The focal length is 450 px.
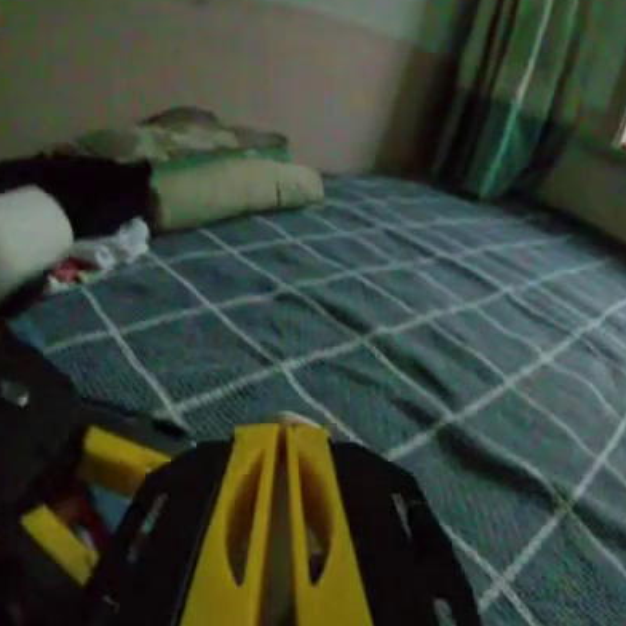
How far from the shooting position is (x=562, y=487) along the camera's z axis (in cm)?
53.2

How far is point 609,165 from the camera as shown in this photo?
1797mm

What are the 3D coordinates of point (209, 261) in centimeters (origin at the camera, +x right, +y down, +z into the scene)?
(-20.8, -11.1, 92.3)

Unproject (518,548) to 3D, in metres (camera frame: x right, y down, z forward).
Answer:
(0.247, 0.261, 0.446)

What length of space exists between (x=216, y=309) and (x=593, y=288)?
3.872 ft

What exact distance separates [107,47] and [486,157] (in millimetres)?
1517

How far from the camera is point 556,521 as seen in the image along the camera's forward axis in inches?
19.24

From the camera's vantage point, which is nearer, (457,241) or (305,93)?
(457,241)

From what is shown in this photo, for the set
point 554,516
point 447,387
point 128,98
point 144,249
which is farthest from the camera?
point 128,98

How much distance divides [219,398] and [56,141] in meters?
1.046

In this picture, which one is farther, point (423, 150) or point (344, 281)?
point (423, 150)

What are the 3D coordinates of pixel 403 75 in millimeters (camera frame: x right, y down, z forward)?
(388, -1050, 1878)

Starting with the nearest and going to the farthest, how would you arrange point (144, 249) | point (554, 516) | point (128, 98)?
point (554, 516) < point (144, 249) < point (128, 98)

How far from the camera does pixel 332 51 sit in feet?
5.307

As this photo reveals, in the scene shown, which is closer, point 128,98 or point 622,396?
point 622,396

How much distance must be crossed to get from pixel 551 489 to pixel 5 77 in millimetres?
1491

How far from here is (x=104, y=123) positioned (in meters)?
1.224

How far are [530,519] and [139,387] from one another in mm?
530

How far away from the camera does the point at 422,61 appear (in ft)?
6.244

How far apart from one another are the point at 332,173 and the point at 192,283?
117.1 centimetres

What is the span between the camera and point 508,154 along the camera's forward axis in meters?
1.910

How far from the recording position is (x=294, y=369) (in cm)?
64.6

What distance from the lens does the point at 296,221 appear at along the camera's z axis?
4.010 feet
